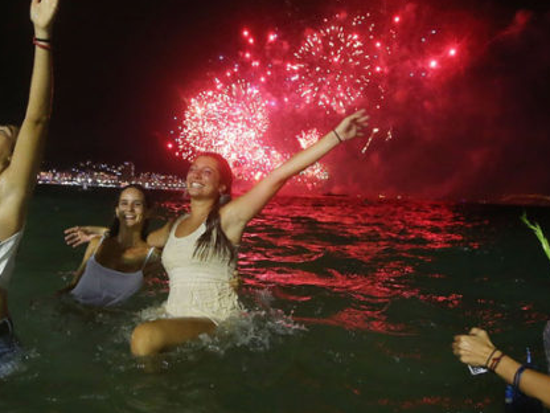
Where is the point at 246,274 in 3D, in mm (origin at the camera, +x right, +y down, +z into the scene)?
(-565, 1347, 9905)

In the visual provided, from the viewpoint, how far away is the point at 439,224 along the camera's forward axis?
30315mm

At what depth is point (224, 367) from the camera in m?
4.54

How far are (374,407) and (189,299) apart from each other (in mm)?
1909

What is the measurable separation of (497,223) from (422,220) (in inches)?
387

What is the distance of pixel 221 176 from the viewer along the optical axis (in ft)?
16.5

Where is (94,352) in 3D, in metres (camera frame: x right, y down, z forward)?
(-1.74, 1.41, 4.82)

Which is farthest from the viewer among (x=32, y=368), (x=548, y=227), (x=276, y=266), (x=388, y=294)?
(x=548, y=227)

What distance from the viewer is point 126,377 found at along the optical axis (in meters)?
4.21

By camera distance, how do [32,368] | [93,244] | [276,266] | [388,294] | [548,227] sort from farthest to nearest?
[548,227], [276,266], [388,294], [93,244], [32,368]

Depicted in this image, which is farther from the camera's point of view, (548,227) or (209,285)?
(548,227)

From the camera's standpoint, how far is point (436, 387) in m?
4.59

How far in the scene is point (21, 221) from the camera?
350 cm

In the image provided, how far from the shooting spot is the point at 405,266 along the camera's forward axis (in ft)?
37.9

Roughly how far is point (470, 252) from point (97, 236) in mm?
12631

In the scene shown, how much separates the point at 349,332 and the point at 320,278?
3.63 m

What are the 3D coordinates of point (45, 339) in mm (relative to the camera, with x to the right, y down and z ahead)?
(-2423, 1403, 5260)

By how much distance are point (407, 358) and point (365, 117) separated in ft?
8.41

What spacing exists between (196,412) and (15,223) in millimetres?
1882

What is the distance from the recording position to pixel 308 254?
12946mm

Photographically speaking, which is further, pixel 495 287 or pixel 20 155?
pixel 495 287

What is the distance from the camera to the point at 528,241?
2146 cm

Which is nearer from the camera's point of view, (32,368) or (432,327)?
(32,368)
